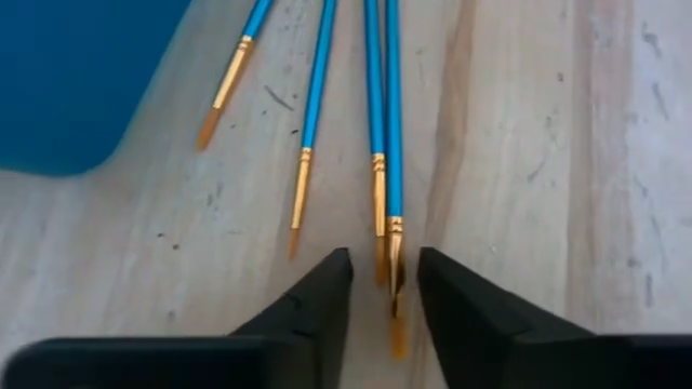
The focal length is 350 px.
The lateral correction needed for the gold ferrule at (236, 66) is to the left.
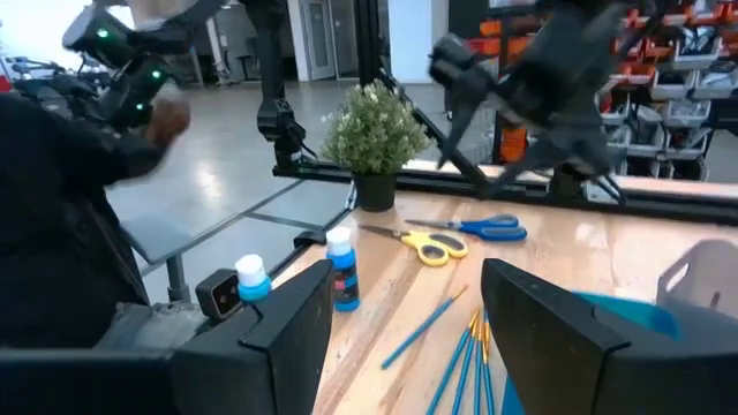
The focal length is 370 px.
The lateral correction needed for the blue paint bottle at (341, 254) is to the left.
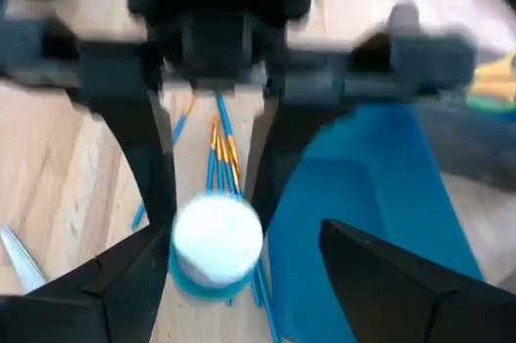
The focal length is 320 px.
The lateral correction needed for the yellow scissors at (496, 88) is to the right.
